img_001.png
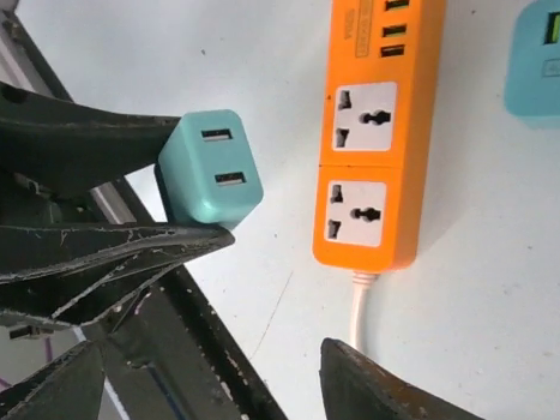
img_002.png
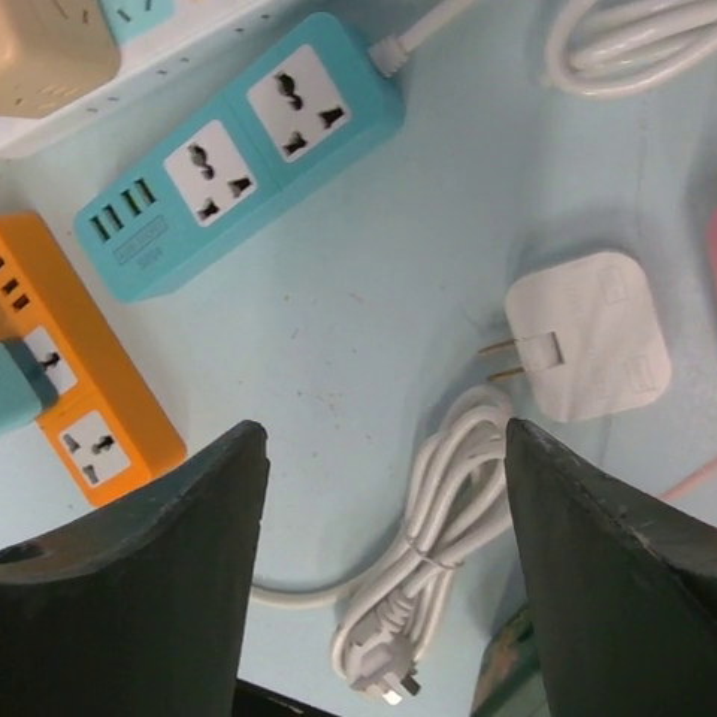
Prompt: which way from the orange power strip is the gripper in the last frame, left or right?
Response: right

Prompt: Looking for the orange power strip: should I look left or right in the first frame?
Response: right

